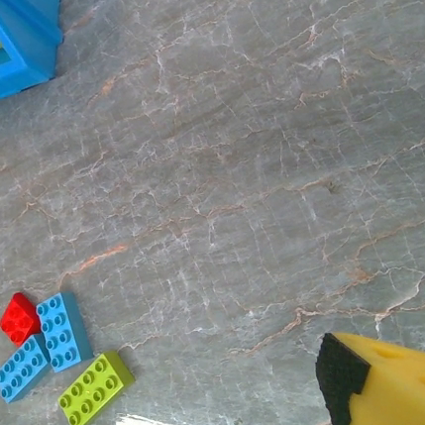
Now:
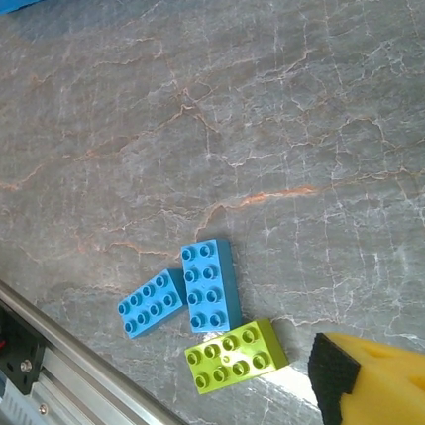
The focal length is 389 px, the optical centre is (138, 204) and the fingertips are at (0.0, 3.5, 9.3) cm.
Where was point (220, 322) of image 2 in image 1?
[72, 356]
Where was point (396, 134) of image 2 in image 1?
[162, 198]
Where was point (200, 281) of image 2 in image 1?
[54, 329]
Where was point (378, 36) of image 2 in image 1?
[140, 139]
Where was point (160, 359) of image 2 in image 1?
[43, 419]
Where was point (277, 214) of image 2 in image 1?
[106, 269]
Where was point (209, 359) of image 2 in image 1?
[76, 397]
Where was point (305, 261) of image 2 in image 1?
[129, 298]
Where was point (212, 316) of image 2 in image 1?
[66, 353]
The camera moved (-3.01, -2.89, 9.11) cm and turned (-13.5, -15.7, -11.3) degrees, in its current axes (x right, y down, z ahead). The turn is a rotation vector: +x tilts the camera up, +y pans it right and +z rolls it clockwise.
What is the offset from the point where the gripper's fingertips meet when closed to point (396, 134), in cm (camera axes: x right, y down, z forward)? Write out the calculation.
Match in image 1: (162, 198)
Lens distortion: small
Without the rotation = (162, 198) rotated by (13.5, 15.7, 11.3) degrees = (287, 118)
Shift in x = 287 − 396 = -109 px
Pixels from centre = 287 − 138 = 149 px
Depth = (focal length × move right − pixels from centre × move ahead) / shift = (389 × (-3.01) − 149 × 9.11) / (-109) = (-1170.89 − 1357.39) / (-109) = -2528.28 / (-109) = 23.2 cm
Right of the camera ≈ 15.6 cm
Down from the camera ≈ -4.3 cm
Offset = (right, down, depth) − fingertips = (15.6, -4.3, 23.2) − (0.0, 3.5, 9.3) = (15.6, -7.8, 13.9) cm
Between the fingers? no
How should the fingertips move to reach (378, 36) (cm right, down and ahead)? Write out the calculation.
Match in image 1: (140, 139)
Lens distortion: small
Without the rotation = (140, 139) rotated by (13.5, 15.7, 11.3) degrees = (278, 47)
Shift in x = 278 − 378 = -100 px
Pixels from centre = 278 − 138 = 140 px
Depth = (focal length × move right − pixels from centre × move ahead) / shift = (389 × (-3.01) − 140 × 9.11) / (-100) = (-1170.89 − 1275.4) / (-100) = -2446.29 / (-100) = 24.5 cm
Right of the camera ≈ 15.4 cm
Down from the camera ≈ -10.8 cm
Offset = (right, down, depth) − fingertips = (15.4, -10.8, 24.5) − (0.0, 3.5, 9.3) = (15.4, -14.3, 15.2) cm
Between the fingers? no
